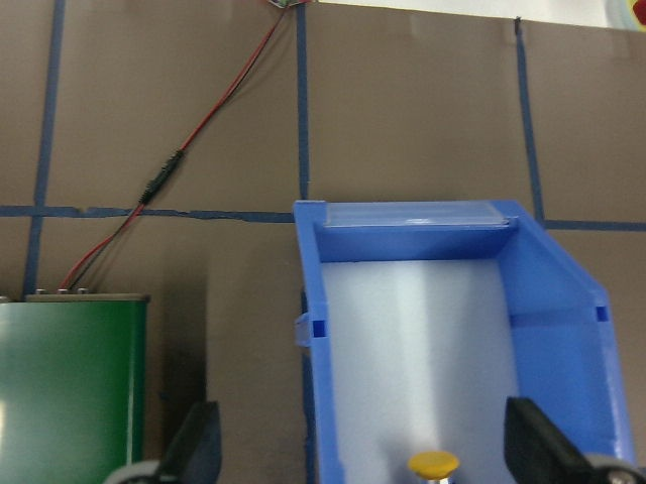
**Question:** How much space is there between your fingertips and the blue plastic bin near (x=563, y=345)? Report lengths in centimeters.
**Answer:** 24.7 centimeters

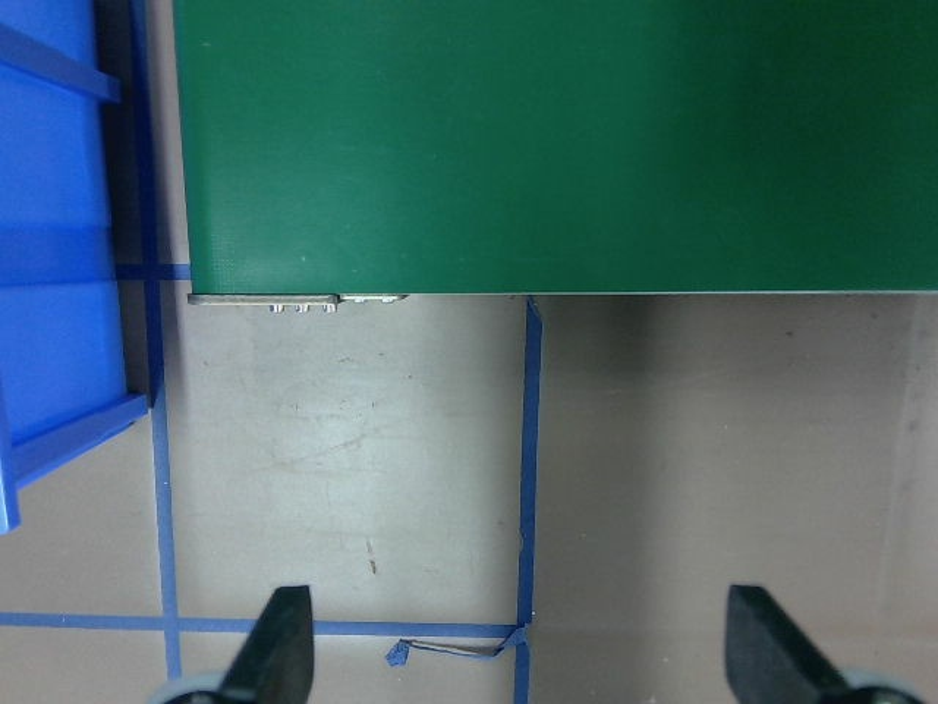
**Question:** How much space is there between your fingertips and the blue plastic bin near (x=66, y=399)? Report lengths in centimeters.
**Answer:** 31.1 centimeters

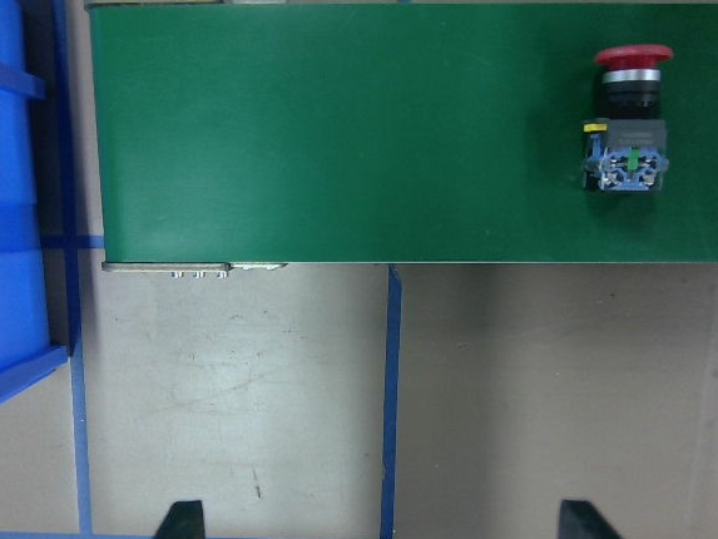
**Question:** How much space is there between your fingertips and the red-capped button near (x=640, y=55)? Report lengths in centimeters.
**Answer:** 28.9 centimeters

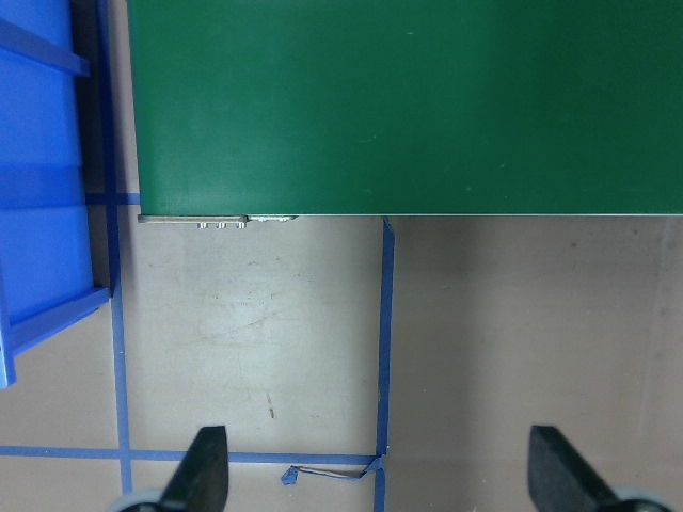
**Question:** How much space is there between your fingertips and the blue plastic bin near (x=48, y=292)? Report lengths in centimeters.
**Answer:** 31.1 centimeters

